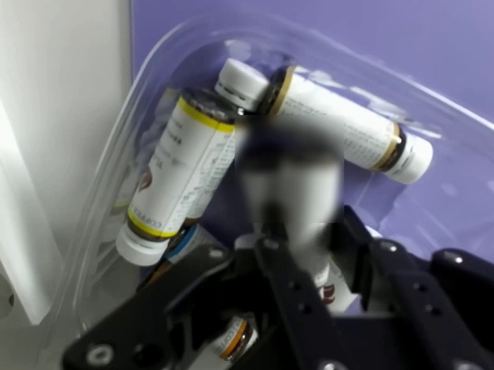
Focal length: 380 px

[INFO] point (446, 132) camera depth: 7.4 inches
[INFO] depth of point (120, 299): 9.2 inches
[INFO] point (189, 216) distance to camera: 7.0 inches
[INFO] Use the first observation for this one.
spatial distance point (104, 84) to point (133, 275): 4.4 inches
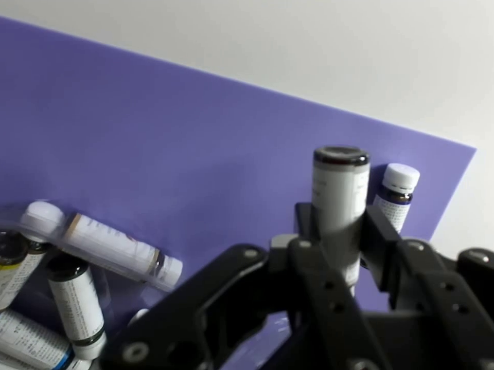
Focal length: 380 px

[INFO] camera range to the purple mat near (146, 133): 9.1 inches
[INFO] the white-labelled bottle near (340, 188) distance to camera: 5.8 inches
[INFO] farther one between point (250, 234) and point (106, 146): point (250, 234)
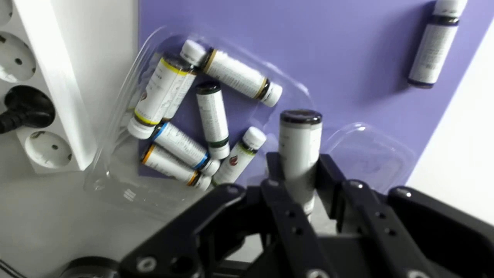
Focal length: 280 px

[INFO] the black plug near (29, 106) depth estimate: 9.2 inches
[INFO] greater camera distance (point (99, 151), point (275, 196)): point (99, 151)
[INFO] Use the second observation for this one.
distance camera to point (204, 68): 8.6 inches
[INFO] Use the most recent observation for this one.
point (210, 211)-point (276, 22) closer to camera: point (210, 211)
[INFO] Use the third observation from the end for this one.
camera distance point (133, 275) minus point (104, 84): 1.8 inches
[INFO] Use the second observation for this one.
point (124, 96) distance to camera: 8.6 inches
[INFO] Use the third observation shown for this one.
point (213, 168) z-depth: 12.1 inches
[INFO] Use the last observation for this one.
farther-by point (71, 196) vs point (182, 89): 3.4 inches
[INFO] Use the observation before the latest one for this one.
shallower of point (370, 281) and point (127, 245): point (127, 245)
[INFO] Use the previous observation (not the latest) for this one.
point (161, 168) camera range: 9.5 inches
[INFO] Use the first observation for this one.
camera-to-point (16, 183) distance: 7.5 inches
